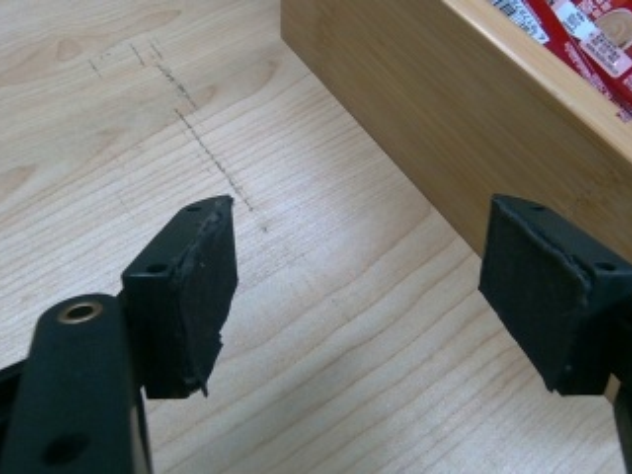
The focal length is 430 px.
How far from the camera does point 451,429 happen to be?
0.451 feet

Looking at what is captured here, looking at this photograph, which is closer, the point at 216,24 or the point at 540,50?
the point at 540,50

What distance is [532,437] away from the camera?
5.43 inches

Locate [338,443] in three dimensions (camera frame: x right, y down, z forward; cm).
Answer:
(0.7, 6.5, 13.4)

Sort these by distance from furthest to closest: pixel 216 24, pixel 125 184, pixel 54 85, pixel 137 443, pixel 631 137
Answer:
pixel 216 24, pixel 54 85, pixel 125 184, pixel 631 137, pixel 137 443

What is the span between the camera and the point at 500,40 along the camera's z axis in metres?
0.116

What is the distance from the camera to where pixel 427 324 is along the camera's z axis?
15.3 cm

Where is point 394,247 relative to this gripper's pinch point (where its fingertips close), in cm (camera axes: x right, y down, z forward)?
(1.6, -0.2, 5.5)

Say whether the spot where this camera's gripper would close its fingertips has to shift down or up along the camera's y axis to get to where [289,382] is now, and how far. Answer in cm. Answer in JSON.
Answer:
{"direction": "down", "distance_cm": 4.1}

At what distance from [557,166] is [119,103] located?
17.5 centimetres

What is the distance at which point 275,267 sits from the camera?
0.160 m

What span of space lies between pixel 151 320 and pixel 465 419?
4.37 inches

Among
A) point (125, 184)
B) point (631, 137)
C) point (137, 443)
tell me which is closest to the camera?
point (137, 443)

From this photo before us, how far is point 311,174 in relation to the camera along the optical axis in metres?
0.180

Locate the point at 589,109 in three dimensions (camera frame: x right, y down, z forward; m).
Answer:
(0.070, -0.032, 0.106)

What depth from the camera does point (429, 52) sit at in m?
0.138

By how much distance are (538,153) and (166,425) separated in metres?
0.138

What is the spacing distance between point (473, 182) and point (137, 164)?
13.2 cm

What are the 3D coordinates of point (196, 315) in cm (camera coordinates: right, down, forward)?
(-2.2, 1.5, 8.1)

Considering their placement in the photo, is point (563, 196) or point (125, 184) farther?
point (125, 184)

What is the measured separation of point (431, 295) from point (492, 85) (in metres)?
0.076

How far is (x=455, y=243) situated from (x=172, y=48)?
0.532 feet

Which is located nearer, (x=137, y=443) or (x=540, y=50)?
(x=137, y=443)

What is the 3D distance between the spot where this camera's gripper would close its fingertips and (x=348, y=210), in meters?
0.064

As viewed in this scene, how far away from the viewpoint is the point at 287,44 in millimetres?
217

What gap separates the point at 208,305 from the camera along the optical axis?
0.286 ft

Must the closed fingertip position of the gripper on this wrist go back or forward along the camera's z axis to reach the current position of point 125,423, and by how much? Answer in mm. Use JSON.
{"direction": "back", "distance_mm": 60}
